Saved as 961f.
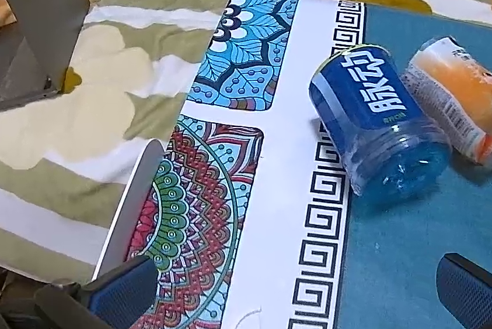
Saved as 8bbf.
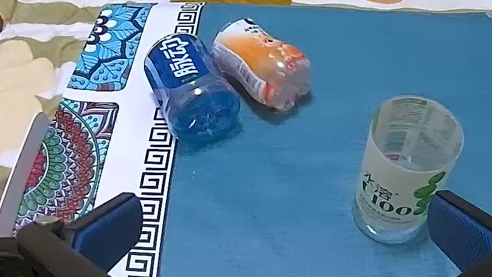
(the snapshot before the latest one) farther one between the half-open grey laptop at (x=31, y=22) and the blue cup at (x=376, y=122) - The half-open grey laptop.
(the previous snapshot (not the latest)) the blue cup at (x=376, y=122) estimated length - 10 cm.
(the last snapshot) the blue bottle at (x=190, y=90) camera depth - 36 cm.
